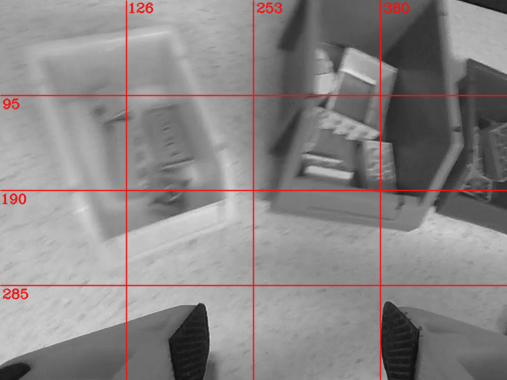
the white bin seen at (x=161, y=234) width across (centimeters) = 11.9
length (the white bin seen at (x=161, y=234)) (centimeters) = 18.5
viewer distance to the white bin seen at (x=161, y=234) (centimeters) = 31.7
